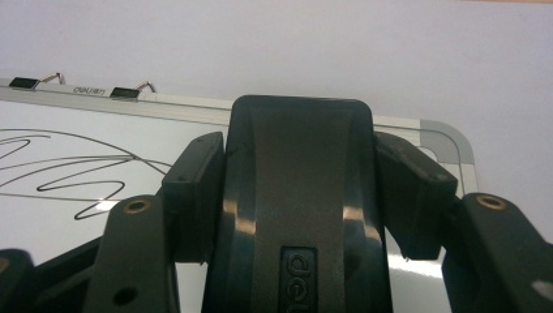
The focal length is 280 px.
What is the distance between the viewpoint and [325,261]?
0.07 metres

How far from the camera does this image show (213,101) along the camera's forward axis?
172 millimetres

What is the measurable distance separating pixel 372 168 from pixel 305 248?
0.03 meters

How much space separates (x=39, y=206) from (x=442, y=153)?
214mm

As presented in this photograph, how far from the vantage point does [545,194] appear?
0.14m

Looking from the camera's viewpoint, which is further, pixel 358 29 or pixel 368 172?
pixel 358 29

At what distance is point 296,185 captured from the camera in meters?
0.08

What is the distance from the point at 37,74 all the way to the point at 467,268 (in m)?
0.28

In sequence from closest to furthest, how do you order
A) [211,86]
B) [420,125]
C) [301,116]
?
[301,116], [420,125], [211,86]

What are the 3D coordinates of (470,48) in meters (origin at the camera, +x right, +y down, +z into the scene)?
(0.137, -0.076, 0.199)

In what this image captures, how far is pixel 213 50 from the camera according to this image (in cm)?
21.2

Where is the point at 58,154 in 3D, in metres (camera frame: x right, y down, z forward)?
(-0.127, -0.001, 0.163)

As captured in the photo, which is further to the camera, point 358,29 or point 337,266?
point 358,29

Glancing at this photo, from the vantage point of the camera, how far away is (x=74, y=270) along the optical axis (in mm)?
62

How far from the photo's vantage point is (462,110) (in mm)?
173

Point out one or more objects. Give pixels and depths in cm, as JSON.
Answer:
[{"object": "black eraser", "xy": [296, 196], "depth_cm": 7.8}, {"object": "scribble", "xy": [72, 170], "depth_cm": 15.8}]

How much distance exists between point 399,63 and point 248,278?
0.18m

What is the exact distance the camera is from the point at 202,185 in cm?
7.1
